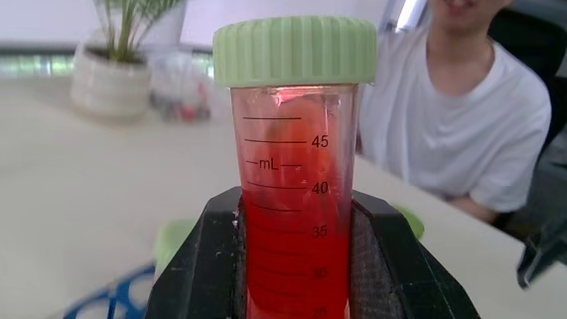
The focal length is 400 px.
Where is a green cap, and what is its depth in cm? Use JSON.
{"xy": [300, 50], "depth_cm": 7.1}
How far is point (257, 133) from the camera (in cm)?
8.1
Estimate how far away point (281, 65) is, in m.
0.072
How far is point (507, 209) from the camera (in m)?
0.813
